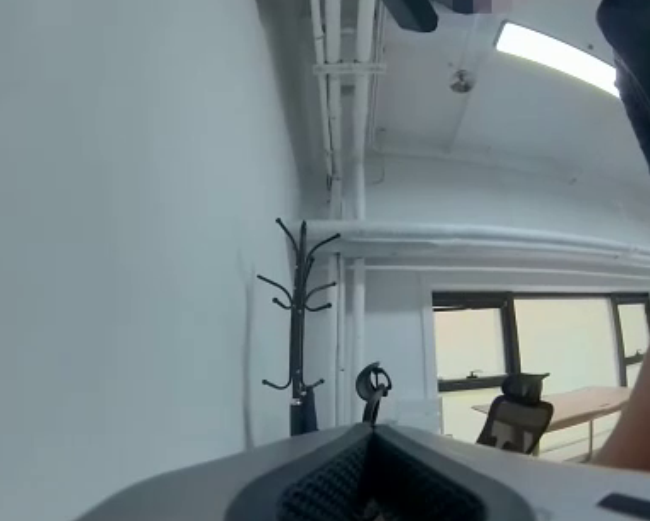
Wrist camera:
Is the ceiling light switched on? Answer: Yes, it is on.
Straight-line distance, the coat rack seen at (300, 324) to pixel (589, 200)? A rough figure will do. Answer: 3.7 m
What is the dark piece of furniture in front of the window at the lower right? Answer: A mesh office chair.
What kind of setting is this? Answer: An indoor office-like room.
